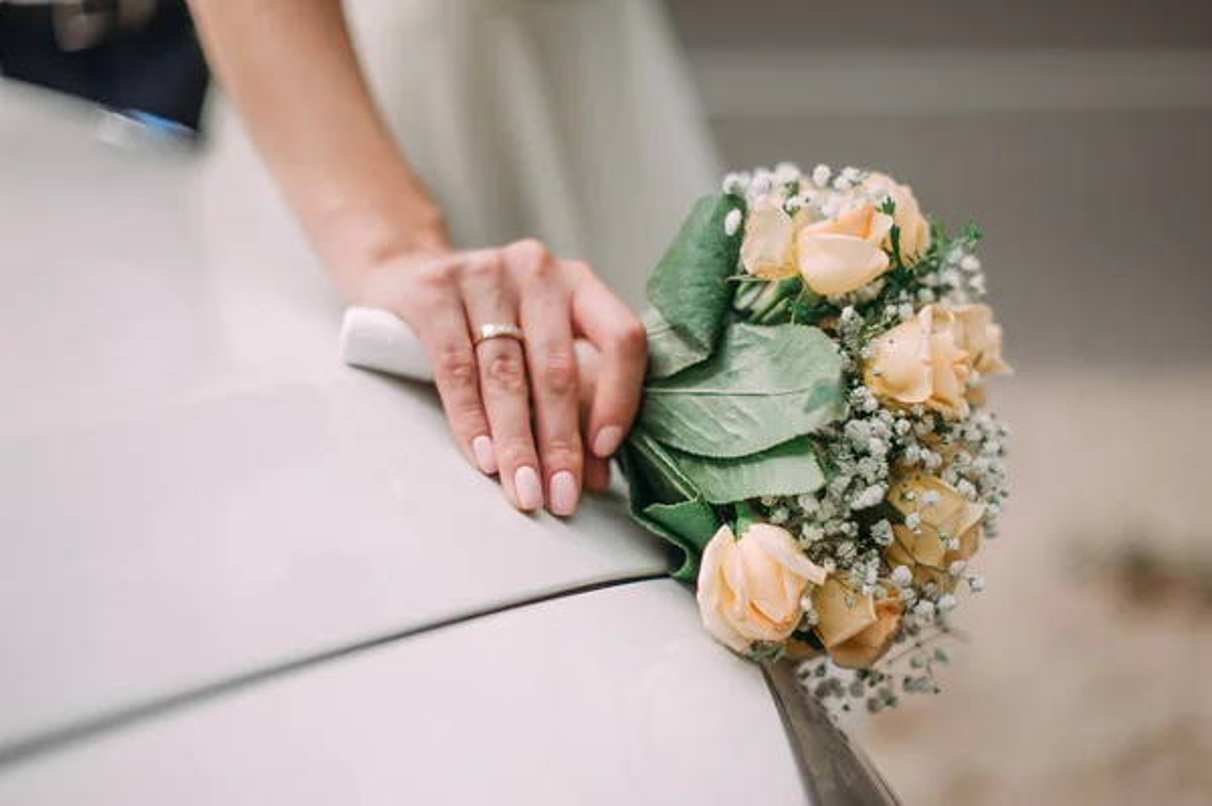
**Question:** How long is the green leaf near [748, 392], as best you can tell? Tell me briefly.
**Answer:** 8.2 cm or so.

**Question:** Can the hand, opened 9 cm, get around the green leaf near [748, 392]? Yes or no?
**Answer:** yes

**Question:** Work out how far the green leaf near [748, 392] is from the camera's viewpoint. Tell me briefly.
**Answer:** Roughly 59.1 cm from the viewpoint.

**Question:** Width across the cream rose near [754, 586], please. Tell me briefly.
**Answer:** Best guess: 4.7 cm.

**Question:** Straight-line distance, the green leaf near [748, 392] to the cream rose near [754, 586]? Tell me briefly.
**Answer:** It comes to 8.0 cm.

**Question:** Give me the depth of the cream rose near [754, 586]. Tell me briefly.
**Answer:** That's 55.4 cm.

